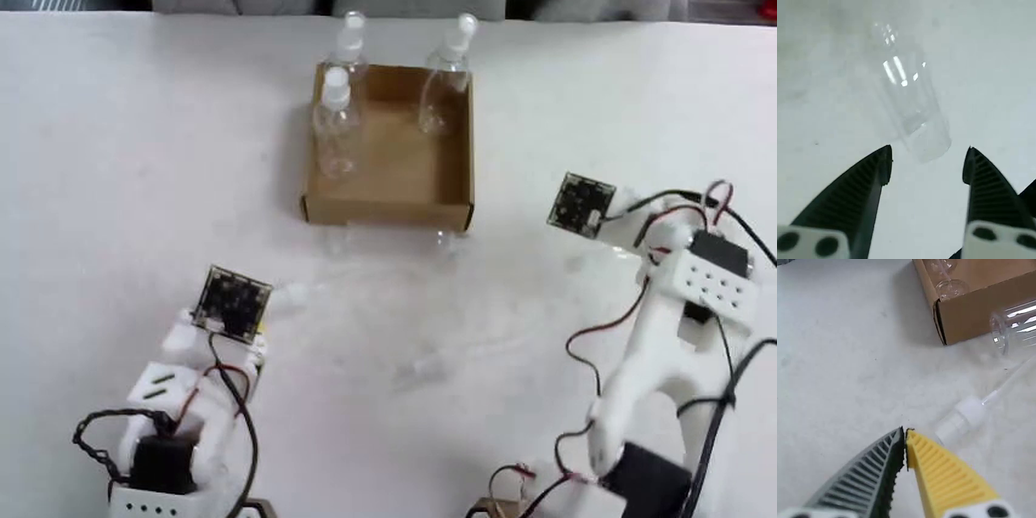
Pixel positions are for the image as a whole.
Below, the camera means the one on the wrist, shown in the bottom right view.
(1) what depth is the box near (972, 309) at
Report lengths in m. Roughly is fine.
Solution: ~0.23 m
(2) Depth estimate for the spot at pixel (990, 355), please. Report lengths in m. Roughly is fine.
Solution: ~0.25 m
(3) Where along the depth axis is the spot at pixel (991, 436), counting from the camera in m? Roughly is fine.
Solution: ~0.21 m
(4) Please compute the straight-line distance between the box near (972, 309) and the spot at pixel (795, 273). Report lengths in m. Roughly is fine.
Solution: ~0.36 m
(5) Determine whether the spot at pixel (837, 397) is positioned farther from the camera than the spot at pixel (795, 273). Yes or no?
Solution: no
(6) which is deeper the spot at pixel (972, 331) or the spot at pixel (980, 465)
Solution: the spot at pixel (972, 331)
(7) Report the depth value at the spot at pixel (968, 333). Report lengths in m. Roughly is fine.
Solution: ~0.25 m
